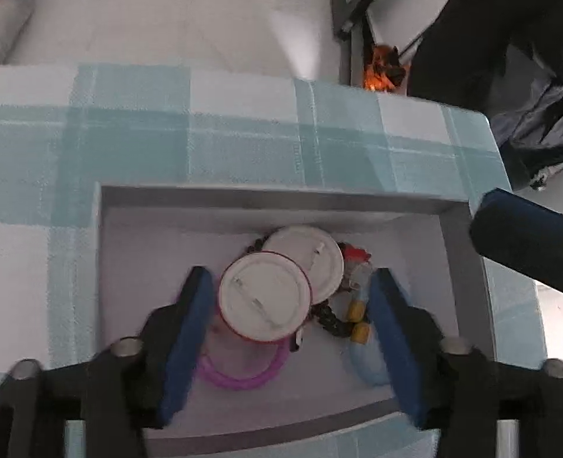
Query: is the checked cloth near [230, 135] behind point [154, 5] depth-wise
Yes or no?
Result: no
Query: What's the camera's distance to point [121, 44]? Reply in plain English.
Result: The depth at point [121, 44] is 669 mm.
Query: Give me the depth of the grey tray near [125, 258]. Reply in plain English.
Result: The grey tray near [125, 258] appears at a camera distance of 166 mm.
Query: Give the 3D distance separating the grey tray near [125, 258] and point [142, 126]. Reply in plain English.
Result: The grey tray near [125, 258] and point [142, 126] are 75 mm apart.
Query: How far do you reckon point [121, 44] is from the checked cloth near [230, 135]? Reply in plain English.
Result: The distance separating point [121, 44] and the checked cloth near [230, 135] is roughly 662 mm.
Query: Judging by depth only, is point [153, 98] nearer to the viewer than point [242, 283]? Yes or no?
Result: no
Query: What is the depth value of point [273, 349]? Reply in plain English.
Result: Along the camera's viewing axis, point [273, 349] is 178 mm out.
